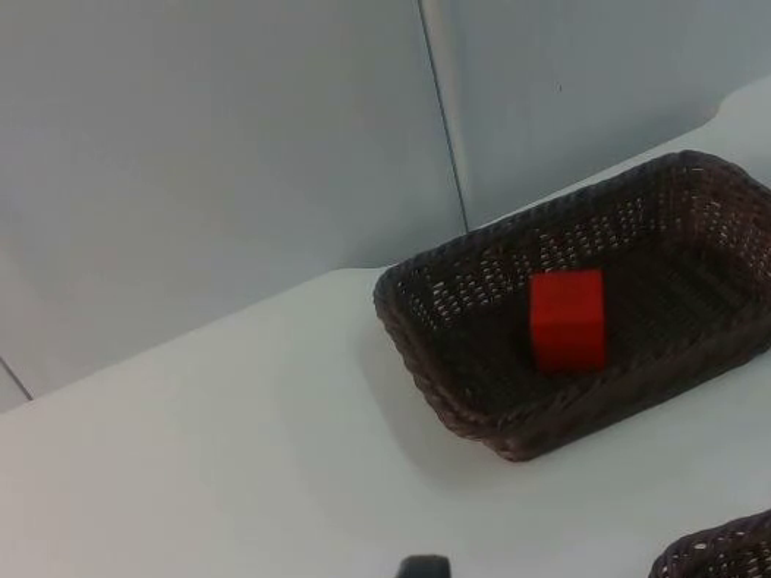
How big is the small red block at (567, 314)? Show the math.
Real size ≈ 6.8 cm
Endpoints: (565, 271), (570, 369)
Apparent size = √((570 − 565)² + (369 − 271)²) = 98 px
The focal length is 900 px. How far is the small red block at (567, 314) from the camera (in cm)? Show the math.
Distance = focal length × real size ÷ apparent size = 900 × 6.8 ÷ 98 = 62.4 cm
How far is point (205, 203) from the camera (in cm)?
69.8
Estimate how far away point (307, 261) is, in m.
0.775
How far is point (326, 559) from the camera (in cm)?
57.7
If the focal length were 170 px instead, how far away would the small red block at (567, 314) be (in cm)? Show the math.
Distance = focal length × real size ÷ apparent size = 170 × 6.8 ÷ 98 = 11.8 cm
